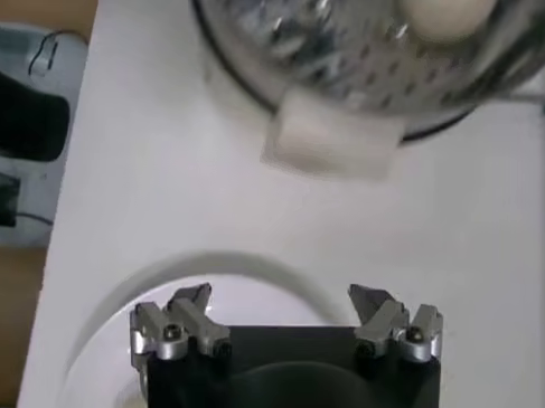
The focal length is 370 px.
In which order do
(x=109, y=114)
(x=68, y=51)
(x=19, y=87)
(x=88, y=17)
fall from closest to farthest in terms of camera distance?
(x=109, y=114), (x=19, y=87), (x=68, y=51), (x=88, y=17)

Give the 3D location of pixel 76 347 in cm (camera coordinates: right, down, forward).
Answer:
(-20.9, 15.3, 38.3)

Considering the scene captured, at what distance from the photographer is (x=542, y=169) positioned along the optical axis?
1.547ft

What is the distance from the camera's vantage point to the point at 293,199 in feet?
1.422

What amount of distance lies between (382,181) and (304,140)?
0.241m

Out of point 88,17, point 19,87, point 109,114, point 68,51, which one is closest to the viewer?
point 109,114

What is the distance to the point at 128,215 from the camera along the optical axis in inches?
16.04

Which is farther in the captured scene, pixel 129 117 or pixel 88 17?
pixel 88 17

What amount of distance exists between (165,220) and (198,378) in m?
0.298

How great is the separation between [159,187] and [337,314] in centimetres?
25.1

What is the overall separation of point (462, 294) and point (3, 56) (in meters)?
1.197

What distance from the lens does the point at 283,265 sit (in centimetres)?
42.2

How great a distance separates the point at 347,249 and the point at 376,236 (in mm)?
39

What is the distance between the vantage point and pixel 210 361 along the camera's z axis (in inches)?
5.60

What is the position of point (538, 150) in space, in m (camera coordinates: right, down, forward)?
(0.342, -0.069, 0.476)

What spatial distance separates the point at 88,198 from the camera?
40.5 cm

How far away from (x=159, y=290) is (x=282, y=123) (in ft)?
0.783

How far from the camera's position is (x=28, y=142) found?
83.3 centimetres

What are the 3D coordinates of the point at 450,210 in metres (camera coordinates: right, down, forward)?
(0.218, 0.008, 0.453)

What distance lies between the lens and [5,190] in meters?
0.858

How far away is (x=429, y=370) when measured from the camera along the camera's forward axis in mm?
143

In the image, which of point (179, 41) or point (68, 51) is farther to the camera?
point (68, 51)

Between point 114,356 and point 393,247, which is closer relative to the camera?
point 114,356
